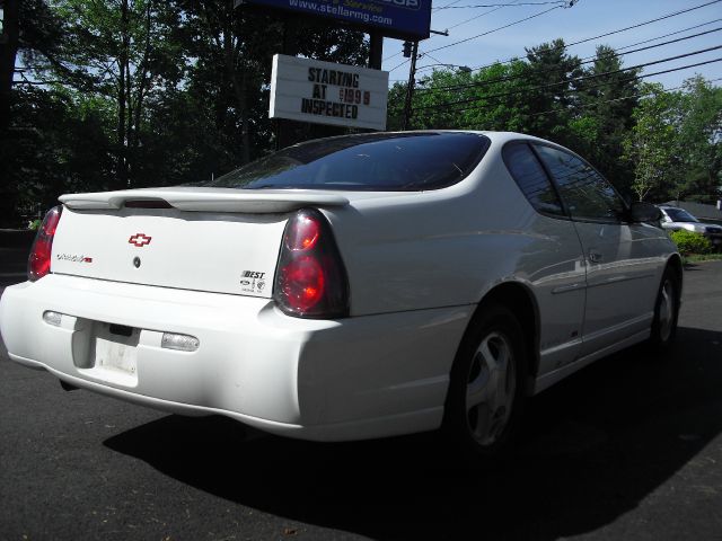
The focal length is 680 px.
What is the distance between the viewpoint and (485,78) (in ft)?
178

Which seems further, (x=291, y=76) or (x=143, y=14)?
(x=143, y=14)

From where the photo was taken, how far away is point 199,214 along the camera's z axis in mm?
2699

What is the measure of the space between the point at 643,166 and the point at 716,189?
42.6m

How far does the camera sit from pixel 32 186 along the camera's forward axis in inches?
891

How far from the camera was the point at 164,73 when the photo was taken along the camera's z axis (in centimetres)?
3114

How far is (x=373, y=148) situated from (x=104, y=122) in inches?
1195

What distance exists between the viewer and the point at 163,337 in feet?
8.27

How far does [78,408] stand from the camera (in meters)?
3.79

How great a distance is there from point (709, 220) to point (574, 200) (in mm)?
25574

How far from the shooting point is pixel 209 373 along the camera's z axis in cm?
240

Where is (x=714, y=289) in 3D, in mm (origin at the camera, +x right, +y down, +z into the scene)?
(5715, 301, 10961)

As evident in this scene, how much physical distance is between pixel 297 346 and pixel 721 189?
84.3 m

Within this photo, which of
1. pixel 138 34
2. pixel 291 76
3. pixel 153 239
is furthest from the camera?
pixel 138 34

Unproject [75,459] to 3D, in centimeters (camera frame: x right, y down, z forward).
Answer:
(-129, 85, 305)

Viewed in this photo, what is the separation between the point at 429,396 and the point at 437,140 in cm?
151

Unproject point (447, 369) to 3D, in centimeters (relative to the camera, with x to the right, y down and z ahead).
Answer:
(35, 40, 273)

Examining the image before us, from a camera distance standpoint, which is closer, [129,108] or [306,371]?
[306,371]

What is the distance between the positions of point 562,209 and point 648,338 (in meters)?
2.03

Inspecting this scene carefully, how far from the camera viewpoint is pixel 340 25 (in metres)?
15.8

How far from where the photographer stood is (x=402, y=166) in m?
3.28

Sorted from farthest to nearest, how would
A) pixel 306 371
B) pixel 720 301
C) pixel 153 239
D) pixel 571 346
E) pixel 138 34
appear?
pixel 138 34
pixel 720 301
pixel 571 346
pixel 153 239
pixel 306 371

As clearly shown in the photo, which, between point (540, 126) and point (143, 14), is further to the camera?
point (540, 126)
